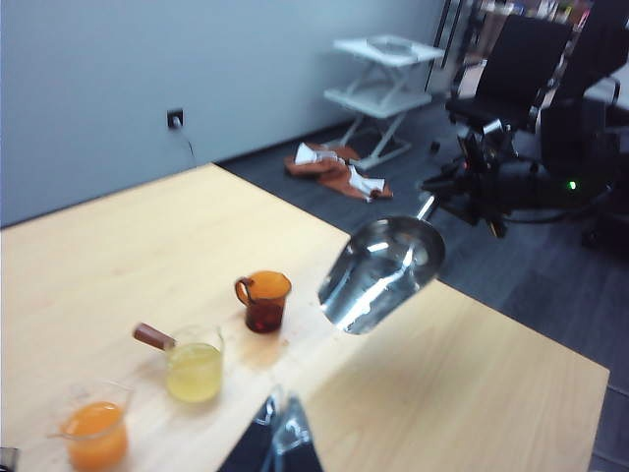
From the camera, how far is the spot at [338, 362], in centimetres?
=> Close to 55.5 cm.
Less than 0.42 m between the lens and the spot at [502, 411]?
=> No.
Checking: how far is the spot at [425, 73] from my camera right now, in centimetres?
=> Close to 386.8 cm.
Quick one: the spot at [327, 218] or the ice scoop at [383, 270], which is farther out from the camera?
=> The spot at [327, 218] is more distant.
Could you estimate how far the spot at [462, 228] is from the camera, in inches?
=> About 96.9 in from the camera.
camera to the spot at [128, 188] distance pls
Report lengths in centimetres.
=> Around 221.7 cm.
